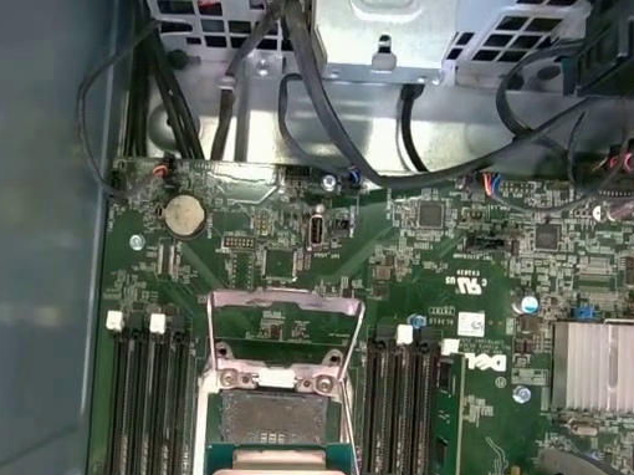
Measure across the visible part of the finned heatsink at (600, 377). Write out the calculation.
Physical span ≈ 4.1 cm
Edge pixels: (600, 410), (602, 323)
Span in pixels = √((602 - 600)² + (410 - 323)²) = 87 px
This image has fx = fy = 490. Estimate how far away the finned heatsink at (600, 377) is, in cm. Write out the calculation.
Distance from the camera = focal length · physical span / span in pixels = 490 · 4.1 / 87 = 23.1 cm
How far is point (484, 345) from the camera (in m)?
0.244
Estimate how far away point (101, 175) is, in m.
0.244
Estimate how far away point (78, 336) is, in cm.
23.1
